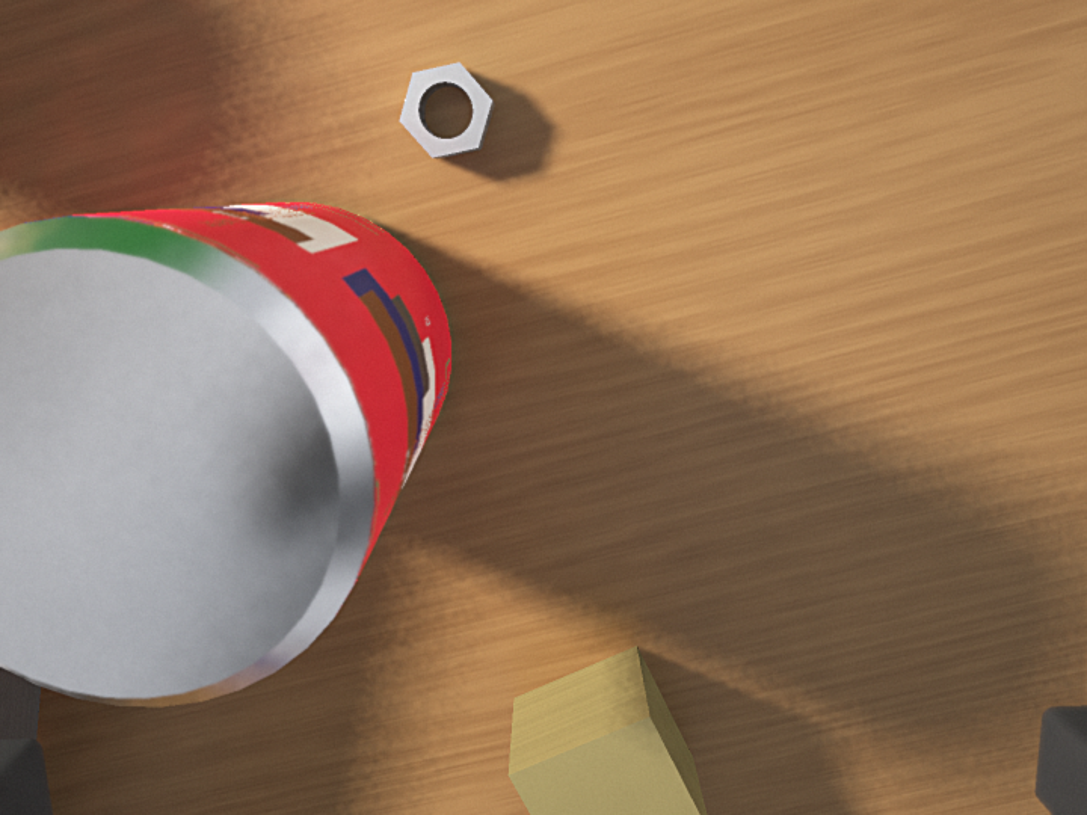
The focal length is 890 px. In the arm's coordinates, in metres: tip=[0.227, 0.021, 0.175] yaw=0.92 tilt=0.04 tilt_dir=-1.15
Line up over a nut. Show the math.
Nut: pixel (418, 101)
Going straight down, the gripper lands at: (549, 406)
Gap right in the image ≈ -0.029 m
Gap up in the image ≈ 0.076 m
Image right, in the arm's axes = (cos(yaw), sin(yaw)) = (cos(0.92), sin(0.92)) = (0.606, 0.796)
Image up, in the arm's axes = (-sin(yaw), cos(yaw)) = (-0.796, 0.606)
Move = gap right × image right + gap up × image up = -0.029 × (0.606, 0.796) + 0.076 × (-0.796, 0.606) = (-0.078, 0.023) m
Goal = tip + move = (0.227, 0.021) + (-0.078, 0.023) = (0.149, 0.044) m
Distance to move = √((-0.078)² + 0.023²) = 0.081 m
Already lined up (within 0.02 m)? 0.081 ≥ 0.02, so no
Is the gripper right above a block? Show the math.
Block: pixel (601, 746)
Going straight down, the gripper lands at: (549, 406)
Gap right in the image ≈ 0.010 m
Gap up in the image ≈ -0.078 m
Image right, in the arm's axes = (cos(yaw), sin(yaw)) = (cos(0.92), sin(0.92)) = (0.606, 0.796)
Image up, in the arm's axes = (-sin(yaw), cos(yaw)) = (-0.796, 0.606)
Move = gap right × image right + gap up × image up = 0.010 × (0.606, 0.796) + (-0.078) × (-0.796, 0.606) = (0.068, -0.039) m
Goal = tip + move = (0.227, 0.021) + (0.068, -0.039) = (0.295, -0.018) m
Distance to move = √(0.068² + (-0.039)²) = 0.078 m
Lined up (within 0.02 m)? 0.078 ≥ 0.02, so no
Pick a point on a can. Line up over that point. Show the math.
Can: pixel (200, 438)
Going straight down, the gripper lands at: (549, 406)
Gap right in the image ≈ -0.047 m
Gap up in the image ≈ 0.024 m (measured in the arm's xy plane; from this camera angle, the point appears below the landing spot)
Image right, in the arm's axes = (cos(yaw), sin(yaw)) = (cos(0.92), sin(0.92)) = (0.606, 0.796)
Image up, in the arm's axes = (-sin(yaw), cos(yaw)) = (-0.796, 0.606)
Move = gap right × image right + gap up × image up = -0.047 × (0.606, 0.796) + 0.024 × (-0.796, 0.606) = (-0.048, -0.023) m
Goal = tip + move = (0.227, 0.021) + (-0.048, -0.023) = (0.179, -0.002) m
Distance to move = √((-0.048)² + (-0.023)²) = 0.053 m
Already lined up (within 0.02 m)? 0.053 ≥ 0.02, so no
